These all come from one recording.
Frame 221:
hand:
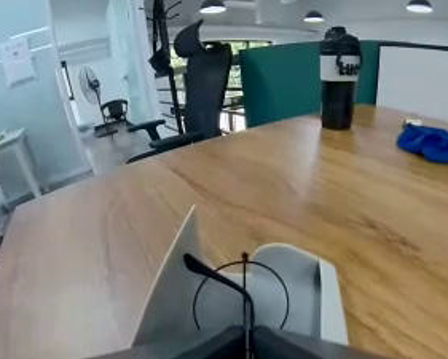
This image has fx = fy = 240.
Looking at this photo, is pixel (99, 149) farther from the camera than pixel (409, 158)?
Yep.
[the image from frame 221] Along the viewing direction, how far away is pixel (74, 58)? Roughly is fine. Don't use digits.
Three hundred seventy-seven centimetres.
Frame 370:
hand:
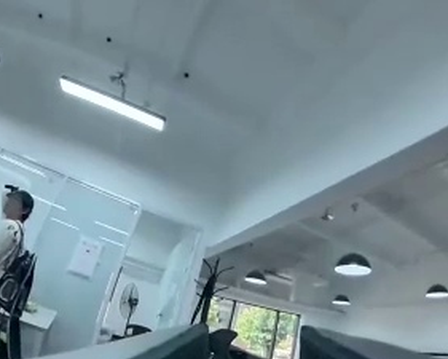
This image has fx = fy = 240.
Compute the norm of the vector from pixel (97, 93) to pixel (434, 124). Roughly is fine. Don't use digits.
Two hundred fifty-four centimetres.
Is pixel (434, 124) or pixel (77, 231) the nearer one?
Pixel (434, 124).
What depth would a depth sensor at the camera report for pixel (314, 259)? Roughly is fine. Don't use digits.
Five hundred fifty-seven centimetres.
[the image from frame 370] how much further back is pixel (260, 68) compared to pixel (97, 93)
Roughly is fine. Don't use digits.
Thirty-six centimetres.
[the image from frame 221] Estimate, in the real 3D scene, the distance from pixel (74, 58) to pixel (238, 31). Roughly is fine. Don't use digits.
Three hundred thirty-six centimetres.
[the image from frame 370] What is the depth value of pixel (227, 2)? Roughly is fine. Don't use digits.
Two hundred five centimetres.
